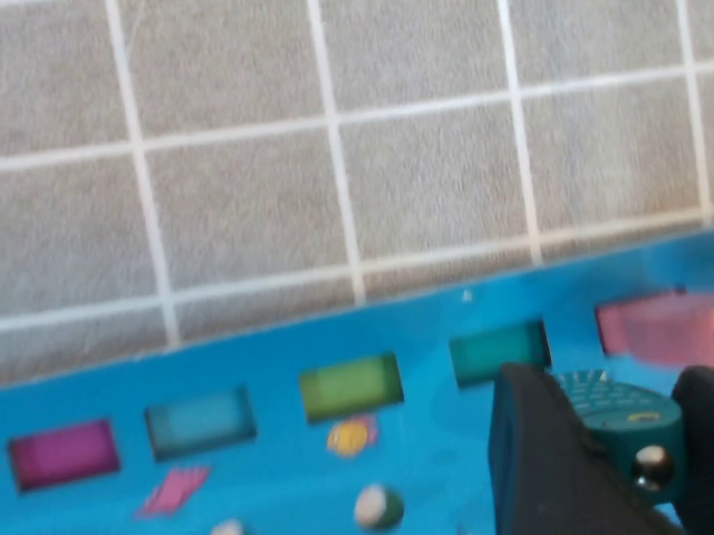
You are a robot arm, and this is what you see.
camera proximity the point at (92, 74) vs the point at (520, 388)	The point at (520, 388).
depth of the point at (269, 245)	20.1 cm.
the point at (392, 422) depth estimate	20.8 cm.
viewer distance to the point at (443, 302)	20.8 cm.
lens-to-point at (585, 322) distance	21.2 cm.
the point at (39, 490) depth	20.0 cm.
